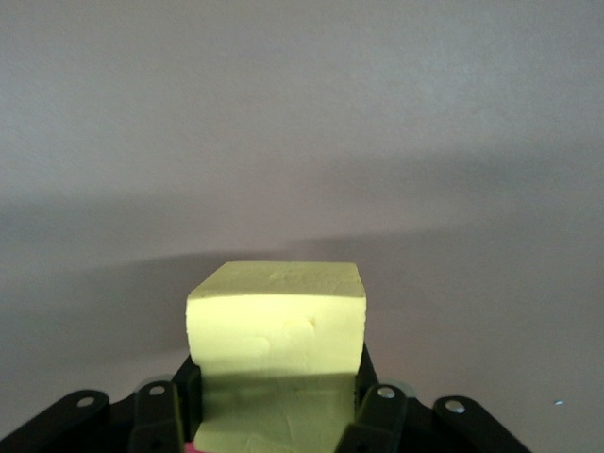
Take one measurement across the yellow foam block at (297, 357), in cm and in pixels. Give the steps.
Real span: about 5.9 cm
Edges: (192, 357), (360, 357)
Span in pixels = 360 - 192 = 168 px
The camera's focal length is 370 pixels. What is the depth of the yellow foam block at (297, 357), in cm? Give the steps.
Depth = focal length * real span / span in pixels = 370 * 5.9 / 168 = 13.0 cm
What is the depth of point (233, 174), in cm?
24.3
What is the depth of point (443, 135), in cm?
25.7
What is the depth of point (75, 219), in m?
0.24
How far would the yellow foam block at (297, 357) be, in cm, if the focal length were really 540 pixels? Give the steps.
Depth = focal length * real span / span in pixels = 540 * 5.9 / 168 = 19.0 cm
